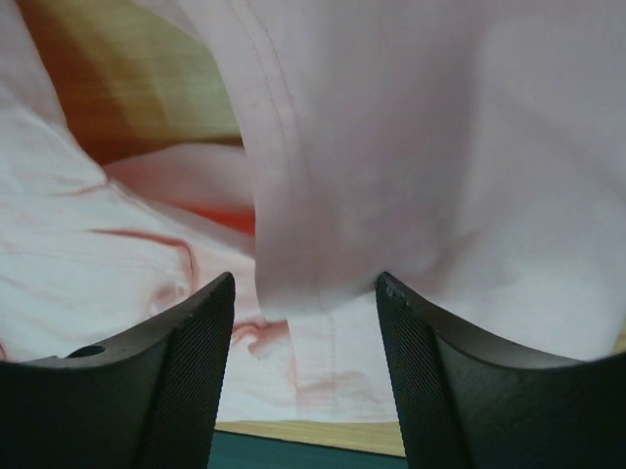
From the camera's point of view, how much farther is the surface at (232,178) than the surface at (67,390)?
A. 48 cm B. 25 cm C. 7 cm D. 13 cm
Answer: D
From the camera's point of view, how much farther is the surface at (344,200) than the surface at (476,446)?
A. 15 cm B. 9 cm C. 5 cm
Answer: B
From the camera's point of view, how much farther is the surface at (181,90) than the surface at (457,23)?
A. 4 cm B. 2 cm
Answer: A
In the actual world, the surface at (232,178) is how far from the surface at (476,446)?
A. 24 cm B. 39 cm C. 14 cm D. 65 cm
Answer: C
In the actual world, the surface at (67,390) is how far from the surface at (344,200)?
A. 6 cm B. 3 cm C. 25 cm D. 12 cm
Answer: D
Distance of the surface at (215,25) from the lens?
A. 24 cm B. 14 cm
Answer: B
I'd like to know the distance between the surface at (181,90) and the surface at (457,23).
A. 11 cm B. 17 cm C. 41 cm D. 26 cm
Answer: A
